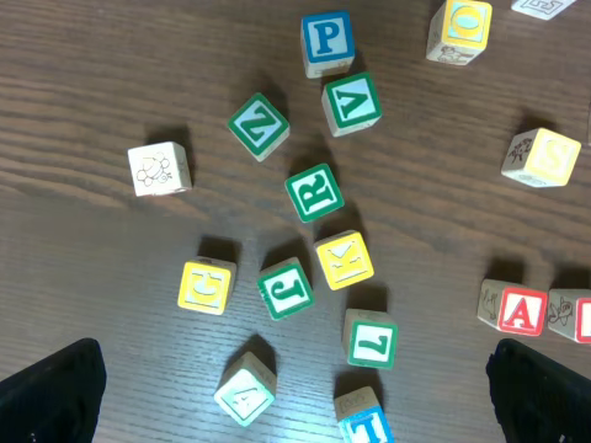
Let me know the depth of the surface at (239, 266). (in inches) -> 11.3 inches
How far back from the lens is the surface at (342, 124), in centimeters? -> 25.3 centimeters
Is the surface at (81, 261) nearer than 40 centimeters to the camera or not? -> yes
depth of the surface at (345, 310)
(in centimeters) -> 28.8 centimeters
